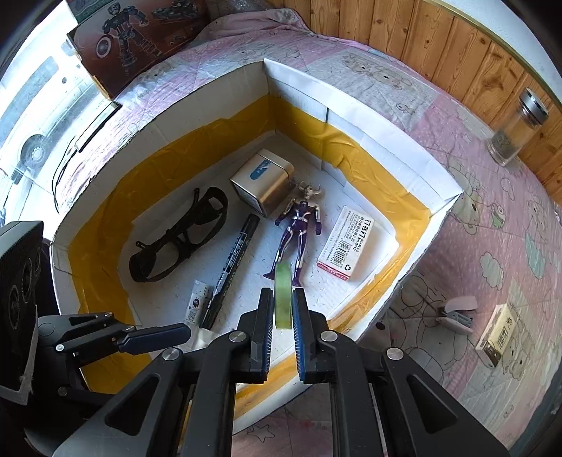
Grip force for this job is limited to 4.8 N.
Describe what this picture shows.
A black gripper reaches over an open white box holding black glasses, a pen, a battery, a purple figure and a small white carton, on a table with a patterned cloth.
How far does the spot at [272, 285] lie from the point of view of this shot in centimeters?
About 21.9 centimetres.
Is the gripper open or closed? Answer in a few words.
Mostly closed
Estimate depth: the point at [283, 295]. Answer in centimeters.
The camera is 11.0 centimetres from the point at [283, 295].
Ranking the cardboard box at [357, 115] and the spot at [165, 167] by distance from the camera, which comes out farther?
The spot at [165, 167].
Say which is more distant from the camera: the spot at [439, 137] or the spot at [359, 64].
The spot at [359, 64] is farther.
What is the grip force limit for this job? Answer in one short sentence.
The grip force limit is 4.8 N.
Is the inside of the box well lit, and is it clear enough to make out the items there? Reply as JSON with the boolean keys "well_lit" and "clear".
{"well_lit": true, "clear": true}
